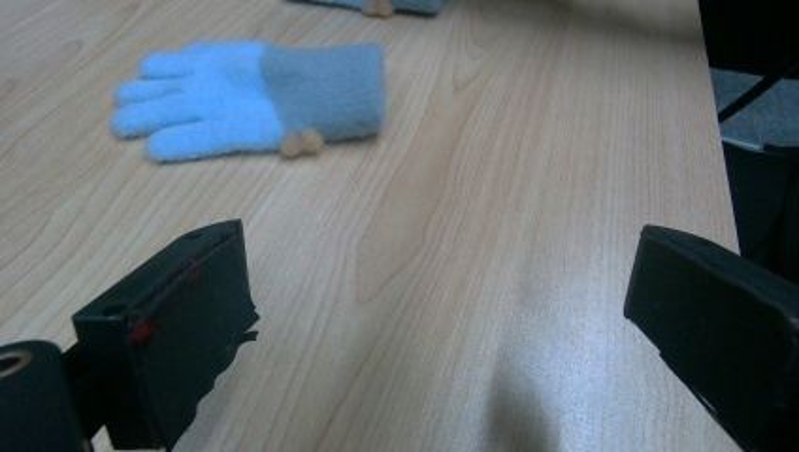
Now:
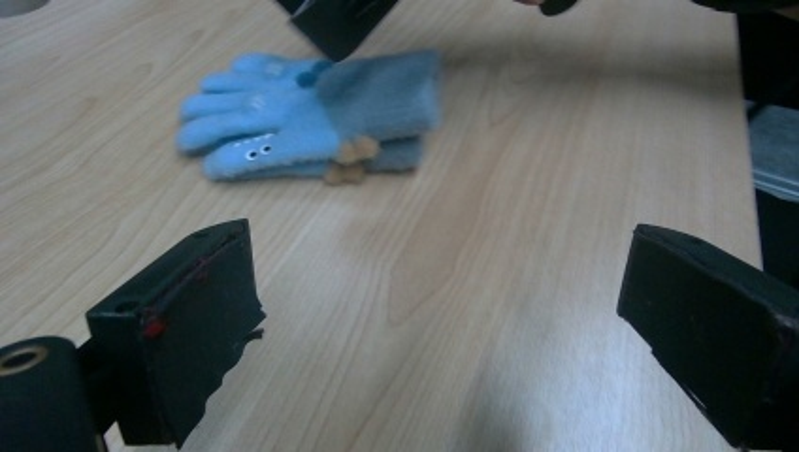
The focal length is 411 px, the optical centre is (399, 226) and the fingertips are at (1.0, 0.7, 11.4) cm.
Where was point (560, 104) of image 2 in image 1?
[526, 65]
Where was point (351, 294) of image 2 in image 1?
[316, 273]
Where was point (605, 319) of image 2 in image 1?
[584, 280]
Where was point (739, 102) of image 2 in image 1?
[703, 56]
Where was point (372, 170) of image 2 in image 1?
[332, 139]
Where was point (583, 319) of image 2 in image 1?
[561, 282]
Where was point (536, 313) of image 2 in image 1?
[512, 279]
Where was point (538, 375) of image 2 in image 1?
[517, 343]
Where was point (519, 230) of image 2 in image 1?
[490, 195]
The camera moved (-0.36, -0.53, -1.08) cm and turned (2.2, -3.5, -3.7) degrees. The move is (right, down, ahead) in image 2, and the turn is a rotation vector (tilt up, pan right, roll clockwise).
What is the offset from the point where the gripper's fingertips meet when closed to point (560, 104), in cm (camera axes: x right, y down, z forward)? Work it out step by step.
Same point in image 1: (526, 65)
Lens distortion: small
Without the rotation = (526, 65) rotated by (-2.2, 3.5, 3.7) degrees = (562, 89)
Disparity in y = 89 - 104 = -15 px
Pixels from centre = 89 - 226 = -137 px
Depth = (focal length × move down - pixels from centre × move ahead) / disparity = (411 × (-0.53) - (-137) × (-1.08)) / (-15) = (-217.83 - 147.96) / (-15) = -365.79 / (-15) = 24.4 cm
Right of the camera = (x - centre x) × depth / focal length = (560 - 399) × 24.4 / 411 = 9.6 cm
Down from the camera = (y - centre y) × depth / focal length = (104 - 226) × 24.4 / 411 = -7.2 cm
Offset = (right, down, depth) - fingertips = (9.6, -7.2, 24.4) - (1.0, 0.7, 11.4) = (8.6, -7.9, 13.0) cm
If I closed now, would that point be between the fingertips? no
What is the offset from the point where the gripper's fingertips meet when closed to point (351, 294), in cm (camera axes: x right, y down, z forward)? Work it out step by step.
Same point in image 1: (316, 273)
Lens distortion: small
Without the rotation = (316, 273) rotated by (-2.2, 3.5, 3.7) degrees = (338, 284)
Disparity in x = 338 - 351 = -13 px
Pixels from centre = 338 - 399 = -61 px
Depth = (focal length × move right - pixels from centre × move ahead) / disparity = (411 × (-0.36) - (-61) × (-1.08)) / (-13) = (-147.96 - 65.88) / (-13) = -213.84 / (-13) = 16.4 cm
Right of the camera = (x - centre x) × depth / focal length = (351 - 399) × 16.4 / 411 = -1.9 cm
Down from the camera = (y - centre y) × depth / focal length = (294 - 226) × 16.4 / 411 = 2.7 cm
Offset = (right, down, depth) - fingertips = (-1.9, 2.7, 16.4) - (1.0, 0.7, 11.4) = (-2.9, 2.0, 5.0) cm
If I closed now, would that point be between the fingertips? no
